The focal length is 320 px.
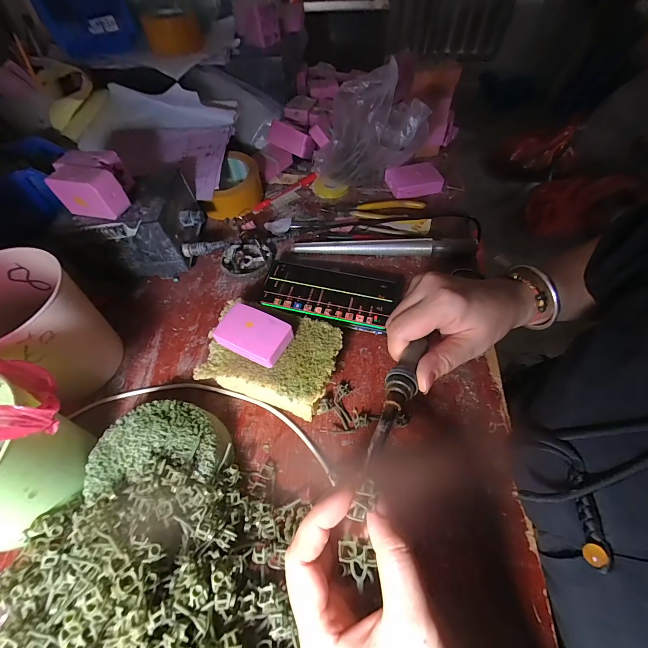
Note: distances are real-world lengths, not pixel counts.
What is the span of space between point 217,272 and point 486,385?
0.357 metres

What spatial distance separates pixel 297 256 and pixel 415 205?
0.210 metres

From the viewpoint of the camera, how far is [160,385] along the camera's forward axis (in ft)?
1.130

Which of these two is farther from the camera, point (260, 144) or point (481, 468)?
point (260, 144)

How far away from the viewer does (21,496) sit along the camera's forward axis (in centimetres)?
21.3

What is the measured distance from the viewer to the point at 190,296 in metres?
0.416

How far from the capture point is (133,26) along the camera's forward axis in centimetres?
51.9

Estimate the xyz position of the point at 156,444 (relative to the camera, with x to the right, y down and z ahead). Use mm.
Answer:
(-139, 100, 267)

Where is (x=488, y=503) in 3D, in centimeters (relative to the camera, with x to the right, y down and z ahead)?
(14.0, 15.3, 27.4)

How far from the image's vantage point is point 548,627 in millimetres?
228

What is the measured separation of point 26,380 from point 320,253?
1.098 ft

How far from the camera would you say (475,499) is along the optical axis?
0.905ft

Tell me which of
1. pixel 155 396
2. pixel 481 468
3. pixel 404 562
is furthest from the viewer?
pixel 155 396

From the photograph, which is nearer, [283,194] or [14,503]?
[14,503]

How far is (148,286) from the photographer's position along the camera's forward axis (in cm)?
42.6

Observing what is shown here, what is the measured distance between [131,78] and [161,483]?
1.898ft

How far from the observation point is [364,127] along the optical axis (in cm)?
38.8

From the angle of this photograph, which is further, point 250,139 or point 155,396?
point 250,139

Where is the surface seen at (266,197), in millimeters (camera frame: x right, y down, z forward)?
(-96, -210, 532)

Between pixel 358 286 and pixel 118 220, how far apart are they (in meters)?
0.289

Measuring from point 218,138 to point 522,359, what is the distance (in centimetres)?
58.0

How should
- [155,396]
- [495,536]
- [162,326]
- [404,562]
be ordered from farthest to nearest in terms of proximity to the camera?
[162,326], [155,396], [495,536], [404,562]

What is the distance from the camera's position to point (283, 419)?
318mm
